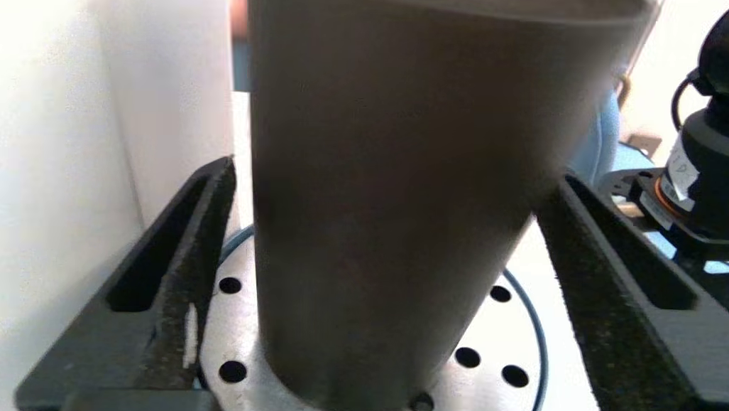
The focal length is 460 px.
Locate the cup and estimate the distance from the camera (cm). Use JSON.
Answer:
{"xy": [408, 179], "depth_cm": 8.5}

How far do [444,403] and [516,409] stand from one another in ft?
0.077

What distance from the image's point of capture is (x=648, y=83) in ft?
3.995

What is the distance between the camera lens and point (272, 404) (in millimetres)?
146

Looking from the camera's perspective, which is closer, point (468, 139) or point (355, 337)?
point (468, 139)

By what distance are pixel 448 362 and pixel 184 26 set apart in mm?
137

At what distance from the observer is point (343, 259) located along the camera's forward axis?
0.101 m

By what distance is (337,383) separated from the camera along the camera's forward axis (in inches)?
5.26

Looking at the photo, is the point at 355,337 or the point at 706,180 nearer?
the point at 355,337

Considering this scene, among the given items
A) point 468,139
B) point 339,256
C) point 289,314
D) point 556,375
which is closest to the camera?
point 468,139

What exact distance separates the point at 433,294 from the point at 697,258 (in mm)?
334

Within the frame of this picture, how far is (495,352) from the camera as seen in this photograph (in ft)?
0.552

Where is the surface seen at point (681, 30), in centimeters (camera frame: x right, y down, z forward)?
(78.3, -43.1, 115.3)

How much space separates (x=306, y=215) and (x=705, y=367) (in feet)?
0.234

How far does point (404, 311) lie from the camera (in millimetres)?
112

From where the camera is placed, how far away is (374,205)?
3.54 inches

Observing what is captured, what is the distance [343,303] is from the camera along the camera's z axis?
0.361 ft

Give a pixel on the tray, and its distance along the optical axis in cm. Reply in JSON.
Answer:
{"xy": [508, 358], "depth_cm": 16.7}

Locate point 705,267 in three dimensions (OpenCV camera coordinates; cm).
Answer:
(24.8, 4.4, 34.7)
